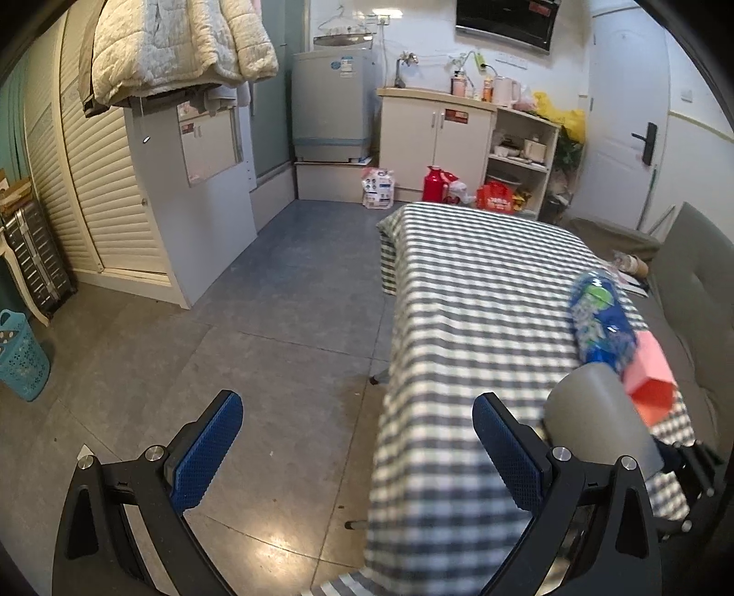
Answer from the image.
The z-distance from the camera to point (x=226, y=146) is 1000 millimetres.
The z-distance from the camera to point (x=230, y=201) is 1152 millimetres.
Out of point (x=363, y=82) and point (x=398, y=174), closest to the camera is point (x=363, y=82).
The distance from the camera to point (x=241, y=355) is 859 millimetres.
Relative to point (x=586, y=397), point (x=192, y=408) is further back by 556 millimetres.
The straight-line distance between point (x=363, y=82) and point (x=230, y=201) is 1067 millimetres.
